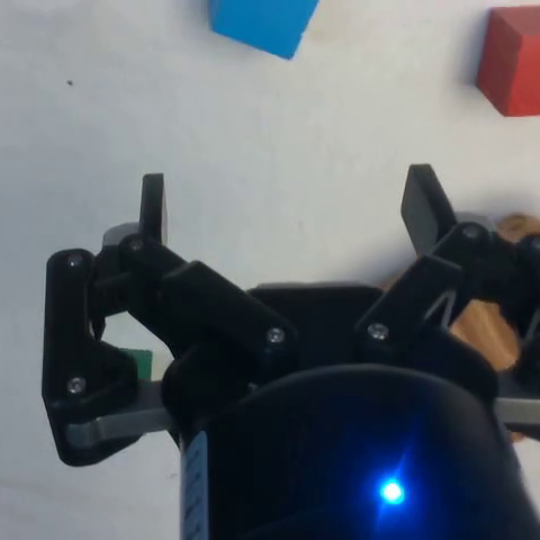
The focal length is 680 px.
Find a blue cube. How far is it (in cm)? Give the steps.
Pixel: (271, 25)
Edge pixels: (214, 29), (304, 29)
Size in pixels = 304 - 214 = 90 px
Real size ≈ 4.8 cm
Depth = focal length * real size / size in pixels = 680 * 4.8 / 90 = 36.3 cm
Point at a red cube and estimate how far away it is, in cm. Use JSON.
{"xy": [519, 73], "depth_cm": 38.6}
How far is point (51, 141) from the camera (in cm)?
46.2
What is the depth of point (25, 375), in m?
0.60
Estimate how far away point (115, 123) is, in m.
0.45
